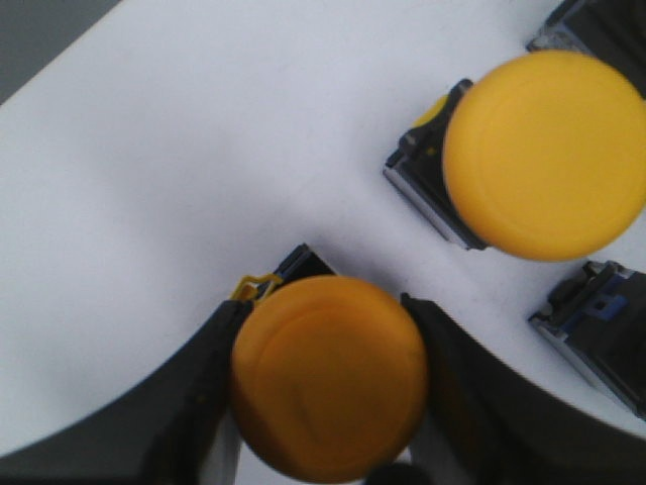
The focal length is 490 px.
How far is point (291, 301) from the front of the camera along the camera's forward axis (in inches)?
3.74

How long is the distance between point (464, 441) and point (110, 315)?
125 mm

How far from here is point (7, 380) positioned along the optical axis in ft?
0.536

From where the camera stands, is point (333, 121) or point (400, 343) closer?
point (400, 343)

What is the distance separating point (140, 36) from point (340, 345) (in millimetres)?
124

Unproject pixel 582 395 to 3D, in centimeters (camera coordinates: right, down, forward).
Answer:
(8.7, 5.9, 16.8)

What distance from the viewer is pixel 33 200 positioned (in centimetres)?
16.2

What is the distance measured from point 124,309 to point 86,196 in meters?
0.039

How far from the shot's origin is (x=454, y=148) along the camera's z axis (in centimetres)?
9.1

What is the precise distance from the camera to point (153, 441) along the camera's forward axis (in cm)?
6.2

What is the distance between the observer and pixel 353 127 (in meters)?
0.163

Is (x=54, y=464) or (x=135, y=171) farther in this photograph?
(x=135, y=171)

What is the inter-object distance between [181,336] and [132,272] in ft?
0.087

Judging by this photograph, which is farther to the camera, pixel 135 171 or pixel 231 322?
pixel 135 171

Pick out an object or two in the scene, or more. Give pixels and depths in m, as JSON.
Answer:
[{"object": "round glossy yellow button", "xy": [328, 376], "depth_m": 0.092}]

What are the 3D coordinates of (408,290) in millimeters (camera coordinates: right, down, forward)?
(28, 23, 165)

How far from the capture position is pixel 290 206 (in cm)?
16.3

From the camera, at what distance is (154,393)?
0.077 meters
